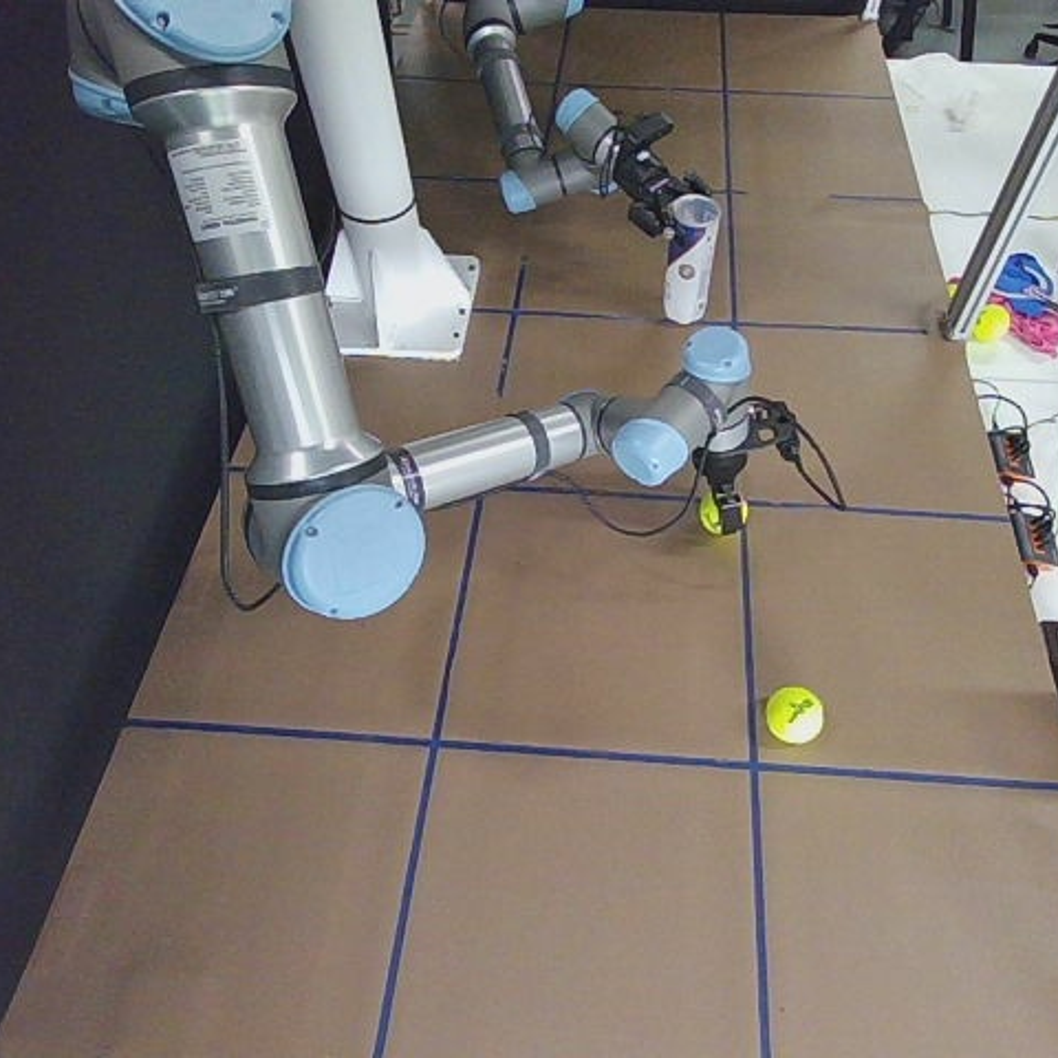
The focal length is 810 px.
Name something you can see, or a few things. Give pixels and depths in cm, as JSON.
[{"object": "pink and blue cloth pile", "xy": [1026, 285], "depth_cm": 164.2}]
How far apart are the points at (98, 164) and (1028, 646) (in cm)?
134.2
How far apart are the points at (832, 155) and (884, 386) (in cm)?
69.6
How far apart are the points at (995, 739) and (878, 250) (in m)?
0.973
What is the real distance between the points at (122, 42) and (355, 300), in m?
0.923
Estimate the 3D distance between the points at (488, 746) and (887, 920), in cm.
49.9
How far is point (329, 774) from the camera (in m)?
1.000
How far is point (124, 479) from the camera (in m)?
1.143
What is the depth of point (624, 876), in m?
0.933
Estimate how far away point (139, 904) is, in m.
0.918
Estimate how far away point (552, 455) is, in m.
0.952
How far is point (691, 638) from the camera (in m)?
1.106
